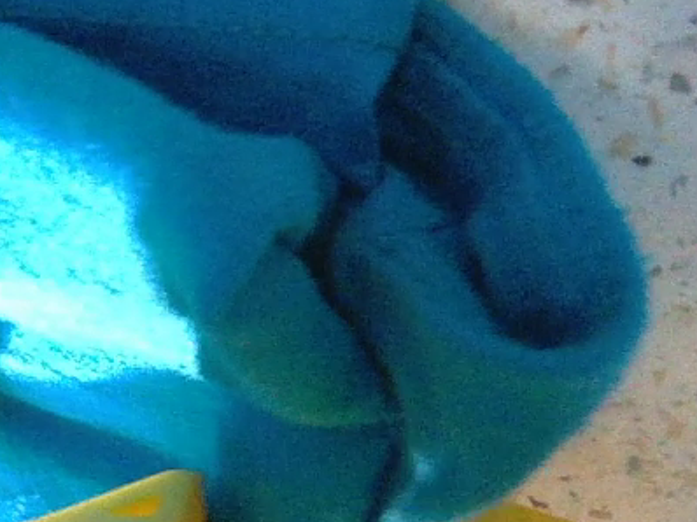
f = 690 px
What depth would a depth sensor at the camera report for the t-shirt near (471, 279)? Answer: 7.4 cm.
The spot at pixel (0, 326) or the spot at pixel (524, 56): which one is farther away from the camera? Answer: The spot at pixel (0, 326).
is the spot at pixel (431, 7) further away than 10 cm from cam Answer: No.
how far away is the spot at pixel (204, 53) from the camera in this shot Answer: 7.4 cm.
